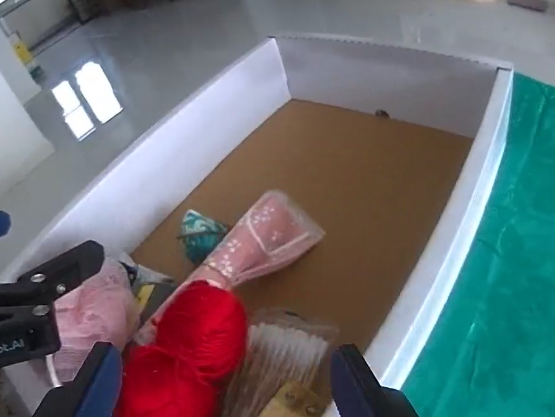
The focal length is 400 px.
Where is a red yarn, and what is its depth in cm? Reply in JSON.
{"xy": [168, 403], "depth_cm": 22.8}
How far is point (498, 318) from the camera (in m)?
0.241
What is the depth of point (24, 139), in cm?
184.5
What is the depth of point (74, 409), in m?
0.083
